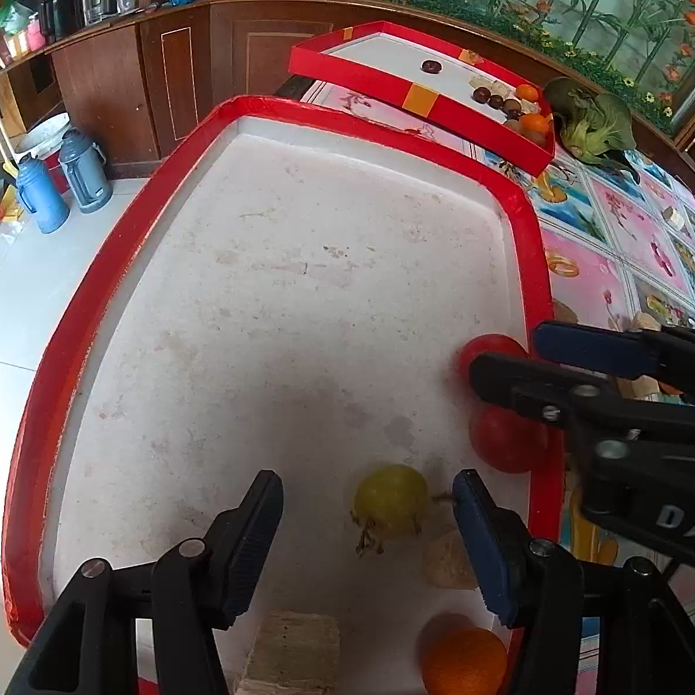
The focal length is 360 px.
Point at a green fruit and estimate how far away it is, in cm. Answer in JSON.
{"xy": [389, 505], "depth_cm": 12.3}
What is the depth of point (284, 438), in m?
0.134
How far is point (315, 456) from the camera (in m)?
0.135
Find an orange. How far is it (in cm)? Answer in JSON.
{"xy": [464, 666], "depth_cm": 9.5}
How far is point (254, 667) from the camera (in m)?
0.076
